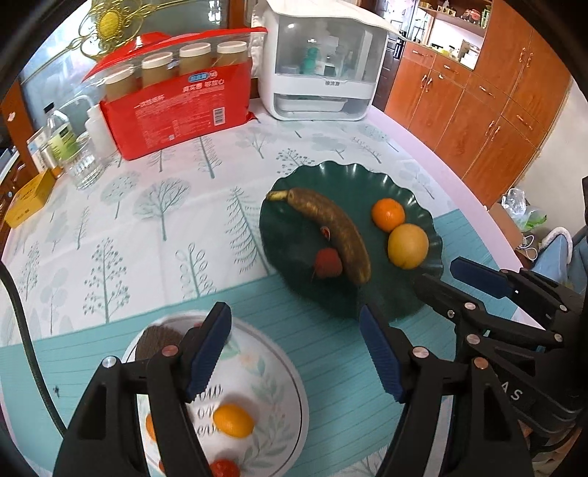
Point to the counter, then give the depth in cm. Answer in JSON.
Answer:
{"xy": [147, 206], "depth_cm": 28.1}

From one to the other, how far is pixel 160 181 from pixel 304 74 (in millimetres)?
331

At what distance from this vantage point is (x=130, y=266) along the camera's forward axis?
23.0 centimetres

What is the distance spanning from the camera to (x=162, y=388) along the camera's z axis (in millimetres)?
54

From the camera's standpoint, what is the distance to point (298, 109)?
426mm

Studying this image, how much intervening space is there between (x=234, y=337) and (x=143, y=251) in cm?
16.1

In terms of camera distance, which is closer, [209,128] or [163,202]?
[163,202]

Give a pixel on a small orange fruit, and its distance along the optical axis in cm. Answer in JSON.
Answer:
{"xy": [233, 420], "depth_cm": 14.0}

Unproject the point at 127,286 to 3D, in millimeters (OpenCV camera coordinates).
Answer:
(-198, 46, 216)

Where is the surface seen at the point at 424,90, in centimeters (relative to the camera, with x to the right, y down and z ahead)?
(109.5, -131.7, 129.6)

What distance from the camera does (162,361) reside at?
2.58 inches

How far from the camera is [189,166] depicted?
33.4 cm

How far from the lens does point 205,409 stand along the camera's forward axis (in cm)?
16.2

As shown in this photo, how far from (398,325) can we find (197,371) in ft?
0.728

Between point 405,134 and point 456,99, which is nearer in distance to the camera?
point 405,134

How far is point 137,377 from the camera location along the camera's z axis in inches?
2.38

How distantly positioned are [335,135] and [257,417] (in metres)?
0.485

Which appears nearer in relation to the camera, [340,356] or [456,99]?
[340,356]

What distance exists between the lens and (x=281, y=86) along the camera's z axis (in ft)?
1.154
